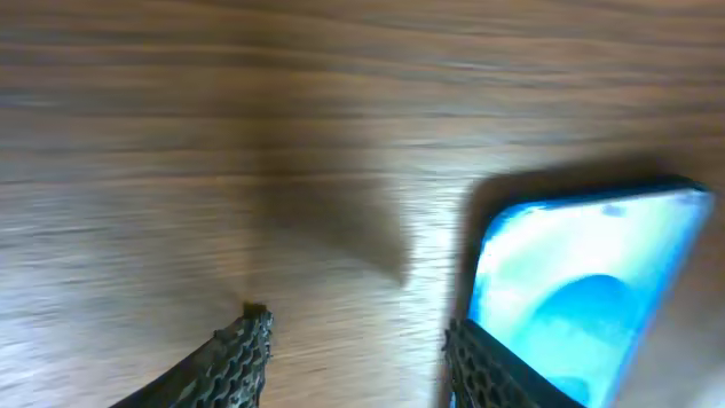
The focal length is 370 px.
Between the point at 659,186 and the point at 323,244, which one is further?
the point at 659,186

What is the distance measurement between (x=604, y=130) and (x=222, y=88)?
0.10 meters

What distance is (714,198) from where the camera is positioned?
0.424ft

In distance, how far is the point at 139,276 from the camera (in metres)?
0.08

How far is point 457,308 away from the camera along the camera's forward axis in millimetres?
116

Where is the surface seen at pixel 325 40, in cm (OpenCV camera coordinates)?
(-0.7, -3.1, 7.1)

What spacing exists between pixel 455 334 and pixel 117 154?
82 mm

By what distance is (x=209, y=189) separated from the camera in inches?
3.03

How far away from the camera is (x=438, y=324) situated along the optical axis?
0.12 metres

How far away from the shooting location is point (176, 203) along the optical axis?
7.6 centimetres

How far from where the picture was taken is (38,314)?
7.8cm

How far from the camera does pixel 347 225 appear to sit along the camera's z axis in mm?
91

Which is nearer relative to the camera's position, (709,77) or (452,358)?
(452,358)

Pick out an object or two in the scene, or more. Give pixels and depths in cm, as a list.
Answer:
- phone (581, 301): 11.7 cm

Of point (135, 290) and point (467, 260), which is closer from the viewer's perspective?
point (135, 290)

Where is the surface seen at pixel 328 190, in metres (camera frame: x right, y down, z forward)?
(-0.008, -0.003, 0.085)

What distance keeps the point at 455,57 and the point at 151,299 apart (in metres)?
0.09

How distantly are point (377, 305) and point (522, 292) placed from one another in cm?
4.2
